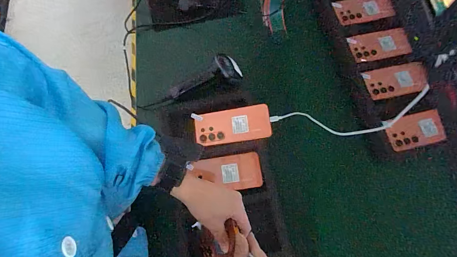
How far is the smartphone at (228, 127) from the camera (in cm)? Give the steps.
Edge pixels: (194, 133), (270, 120)
Real size across the view ≈ 17.4 cm
Size in pixels = sqrt((270 - 194)^2 + (133 - 120)^2) = 77 px
Focal length ≈ 270 px
Depth = focal length * real size / size in pixels = 270 * 17.4 / 77 = 61.0 cm
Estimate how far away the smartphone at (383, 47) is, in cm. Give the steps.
Edge pixels: (350, 50), (407, 39)
Real size across the view ≈ 15.4 cm
Size in pixels = sqrt((407 - 350)^2 + (50 - 39)^2) = 58 px
Depth = focal length * real size / size in pixels = 270 * 15.4 / 58 = 71.7 cm
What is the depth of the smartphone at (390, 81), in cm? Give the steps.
Edge pixels: (365, 87), (426, 74)
Real size across the view ≈ 15.5 cm
Size in pixels = sqrt((426 - 365)^2 + (87 - 74)^2) = 62 px
Depth = focal length * real size / size in pixels = 270 * 15.5 / 62 = 67.5 cm
